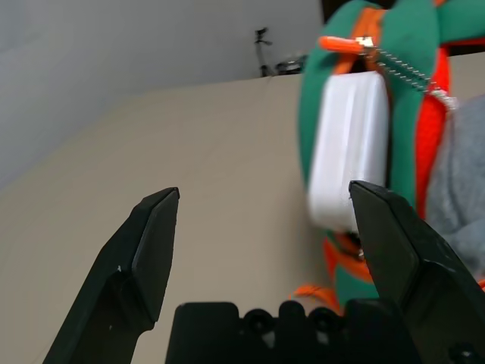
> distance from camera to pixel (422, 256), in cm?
Looks like 7.8cm.
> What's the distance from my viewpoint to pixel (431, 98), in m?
The depth is 0.169m.
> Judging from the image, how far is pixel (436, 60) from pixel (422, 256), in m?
That's roughly 0.140m.
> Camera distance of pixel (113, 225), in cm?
It's about 48.8cm away.
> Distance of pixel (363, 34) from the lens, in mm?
193mm or so.
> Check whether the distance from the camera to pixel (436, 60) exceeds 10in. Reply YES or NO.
NO.
